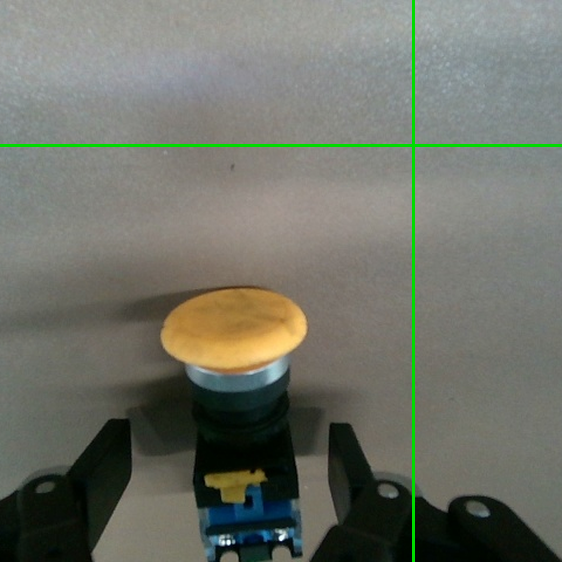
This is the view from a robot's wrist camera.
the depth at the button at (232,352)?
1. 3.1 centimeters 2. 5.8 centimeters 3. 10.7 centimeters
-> 3
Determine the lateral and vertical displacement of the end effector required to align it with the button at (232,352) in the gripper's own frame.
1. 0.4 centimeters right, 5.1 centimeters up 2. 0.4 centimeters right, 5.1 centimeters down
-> 1
